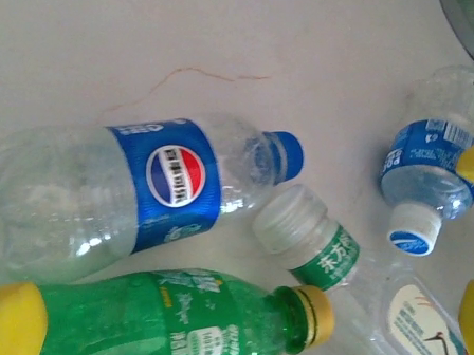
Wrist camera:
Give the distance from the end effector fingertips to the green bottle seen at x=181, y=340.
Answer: 70 mm.
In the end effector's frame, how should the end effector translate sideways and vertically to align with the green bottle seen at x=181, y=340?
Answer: Left 24 mm, down 56 mm.
